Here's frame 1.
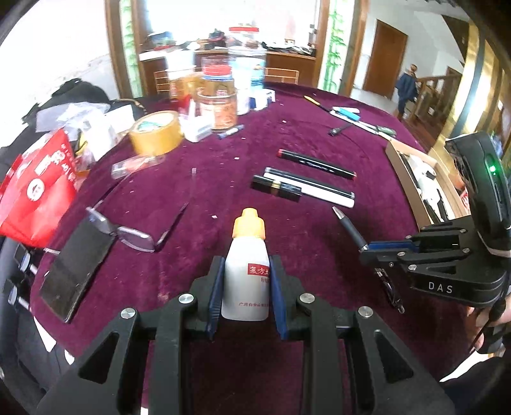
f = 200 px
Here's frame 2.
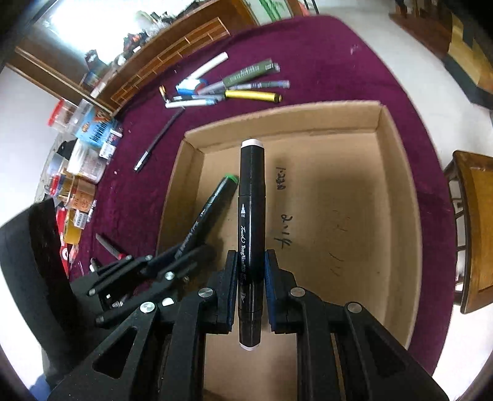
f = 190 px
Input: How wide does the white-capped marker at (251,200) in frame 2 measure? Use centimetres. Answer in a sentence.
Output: It's about 1.7 centimetres across.
